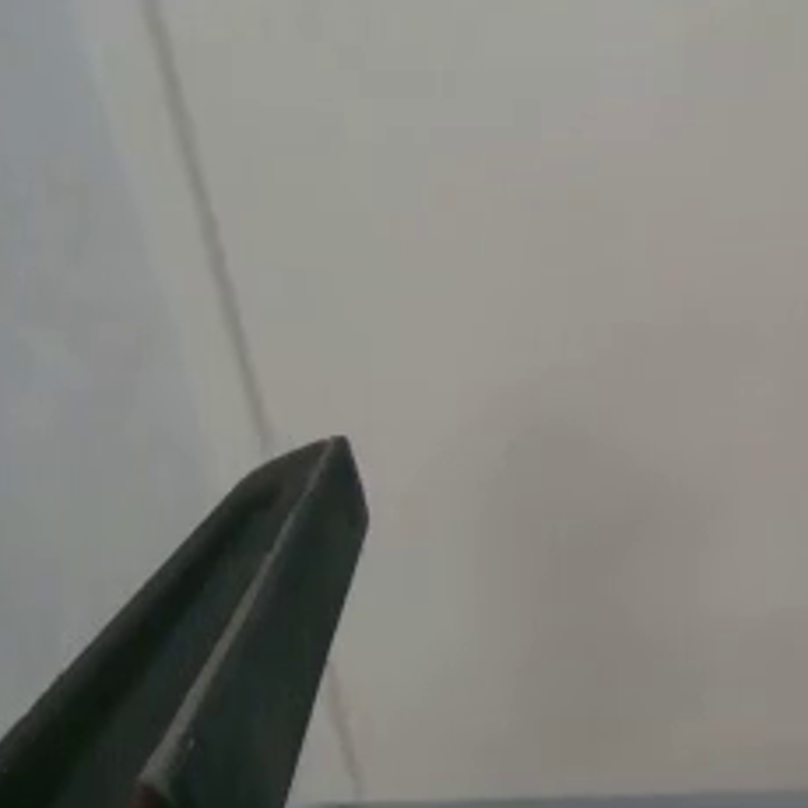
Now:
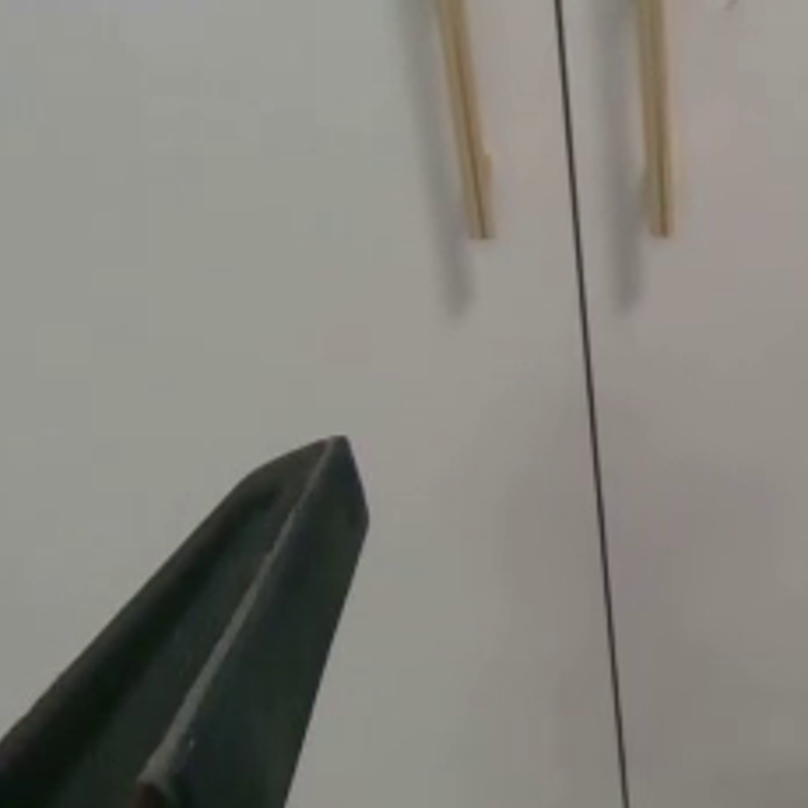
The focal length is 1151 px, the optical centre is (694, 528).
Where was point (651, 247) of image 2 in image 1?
out of view
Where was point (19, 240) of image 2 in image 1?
[467, 188]
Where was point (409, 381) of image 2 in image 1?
[799, 323]
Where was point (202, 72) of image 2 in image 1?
[670, 31]
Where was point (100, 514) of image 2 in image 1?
[484, 451]
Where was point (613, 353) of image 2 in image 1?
out of view
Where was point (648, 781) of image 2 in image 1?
out of view
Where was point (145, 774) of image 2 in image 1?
on the gripper
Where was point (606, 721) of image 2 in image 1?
out of view
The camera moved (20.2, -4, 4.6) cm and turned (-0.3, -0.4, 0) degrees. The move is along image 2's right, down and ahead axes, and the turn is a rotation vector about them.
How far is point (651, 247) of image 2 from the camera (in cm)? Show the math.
Same point in image 1: out of view, so can't triangulate
Depth by eye ≈ 53.3 cm
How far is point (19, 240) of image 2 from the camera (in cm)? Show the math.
Same point in image 1: (467, 188)
Lens distortion: small
With the camera's turn undone = (467, 188) rotated by (0.3, 0.4, 0) degrees = (475, 182)
Disparity in x = 475 - 19 = 456 px
Pixels from centre = 475 - 694 = -219 px
Depth = (focal length · move right - pixels from centre · move ahead) / disparity = (1151 · 20.2 - (-219) · 4.6) / 456 = (23250.2 - (-1007.4)) / 456 = 24257.6 / 456 = 53.2 cm
